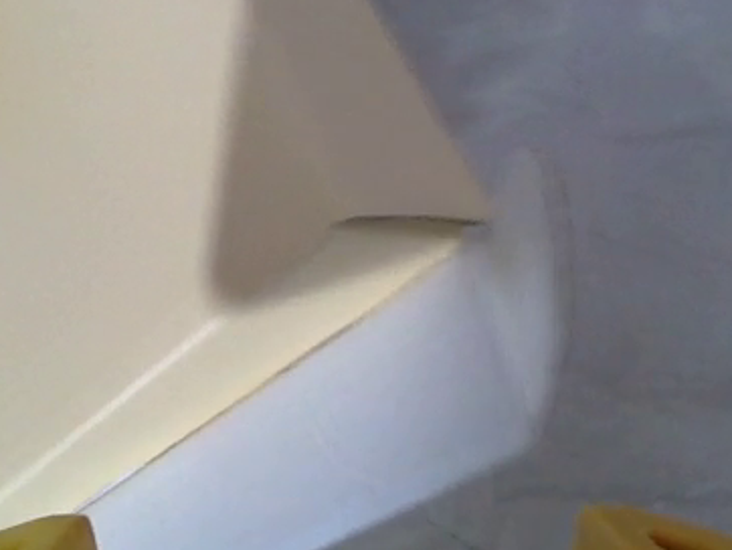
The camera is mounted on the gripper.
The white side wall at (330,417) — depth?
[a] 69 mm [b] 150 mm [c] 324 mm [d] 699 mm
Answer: b
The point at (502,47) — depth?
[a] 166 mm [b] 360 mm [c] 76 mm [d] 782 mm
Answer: b
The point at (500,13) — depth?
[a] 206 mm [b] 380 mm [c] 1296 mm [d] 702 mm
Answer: b
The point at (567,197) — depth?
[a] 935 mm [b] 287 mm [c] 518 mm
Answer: b
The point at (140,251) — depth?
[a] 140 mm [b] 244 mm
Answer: a
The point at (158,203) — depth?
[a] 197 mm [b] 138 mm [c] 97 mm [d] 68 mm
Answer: b
